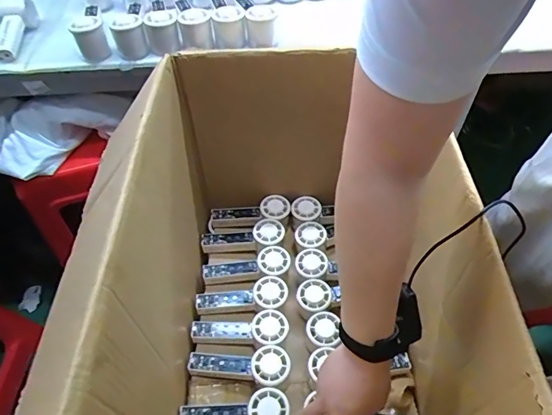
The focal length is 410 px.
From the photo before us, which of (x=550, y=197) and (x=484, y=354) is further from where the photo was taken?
(x=550, y=197)

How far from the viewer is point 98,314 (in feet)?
1.092

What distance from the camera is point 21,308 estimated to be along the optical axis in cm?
134.9

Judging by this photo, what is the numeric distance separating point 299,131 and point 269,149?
0.058 meters

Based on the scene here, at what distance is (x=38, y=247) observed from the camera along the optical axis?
3.519ft

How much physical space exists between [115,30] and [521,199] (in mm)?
690

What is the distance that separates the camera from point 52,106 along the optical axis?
2.786ft

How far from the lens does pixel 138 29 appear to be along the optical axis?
727mm

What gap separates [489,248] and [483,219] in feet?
0.102

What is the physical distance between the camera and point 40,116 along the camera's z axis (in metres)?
0.882

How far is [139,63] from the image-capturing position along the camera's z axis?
0.765 m

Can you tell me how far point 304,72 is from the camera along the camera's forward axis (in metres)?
0.586

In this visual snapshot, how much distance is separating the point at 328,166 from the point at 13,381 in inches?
38.77

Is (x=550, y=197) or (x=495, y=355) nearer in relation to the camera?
(x=495, y=355)

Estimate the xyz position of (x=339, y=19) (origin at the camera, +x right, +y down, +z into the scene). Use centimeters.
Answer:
(13.7, -40.5, 88.6)

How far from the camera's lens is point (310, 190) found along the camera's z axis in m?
0.783

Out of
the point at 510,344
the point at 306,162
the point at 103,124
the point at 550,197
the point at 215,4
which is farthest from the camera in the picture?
the point at 103,124

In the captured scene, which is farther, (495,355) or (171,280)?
(171,280)

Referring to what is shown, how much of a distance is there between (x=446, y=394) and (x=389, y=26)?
1.424ft

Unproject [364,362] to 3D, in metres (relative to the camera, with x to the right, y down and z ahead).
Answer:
(0.100, 0.176, 0.468)

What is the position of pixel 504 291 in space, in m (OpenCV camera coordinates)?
(0.196, 0.072, 0.353)

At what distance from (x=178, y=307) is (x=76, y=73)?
493mm

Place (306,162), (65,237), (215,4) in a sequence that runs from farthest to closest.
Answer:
(65,237)
(215,4)
(306,162)
